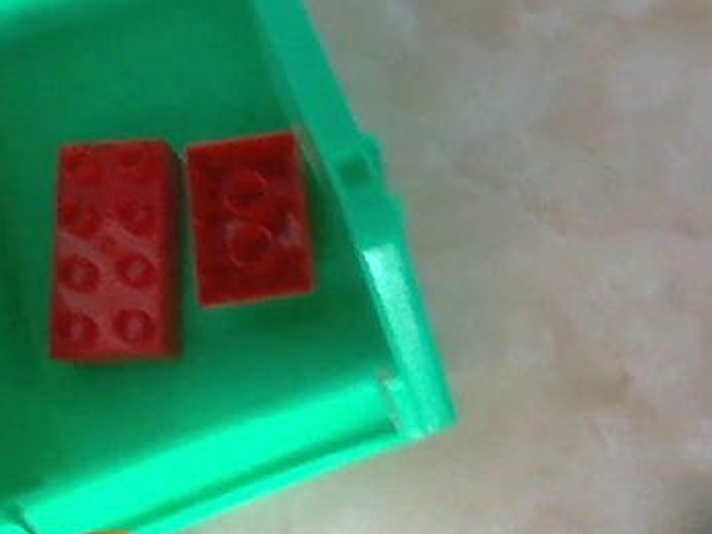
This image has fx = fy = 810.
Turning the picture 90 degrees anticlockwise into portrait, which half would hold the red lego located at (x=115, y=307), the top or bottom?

Bottom.

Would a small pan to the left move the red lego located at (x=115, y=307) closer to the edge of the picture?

No.

